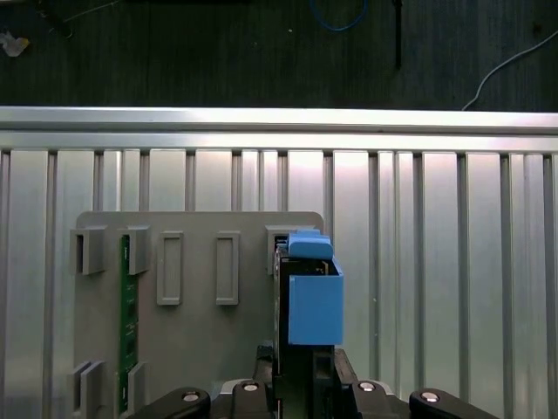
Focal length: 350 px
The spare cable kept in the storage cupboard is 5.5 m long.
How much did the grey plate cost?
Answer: Can't tell from the photo.
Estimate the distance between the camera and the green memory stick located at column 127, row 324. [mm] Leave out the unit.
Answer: 266
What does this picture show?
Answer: A gripper with blue tips is above a grey plate that has raised holders and a thin green circuit board on it, resting on a ridged metal surface.
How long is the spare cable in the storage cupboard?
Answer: 5.5 m
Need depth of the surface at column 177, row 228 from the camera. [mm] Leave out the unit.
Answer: 286
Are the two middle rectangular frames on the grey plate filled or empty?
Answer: Empty.
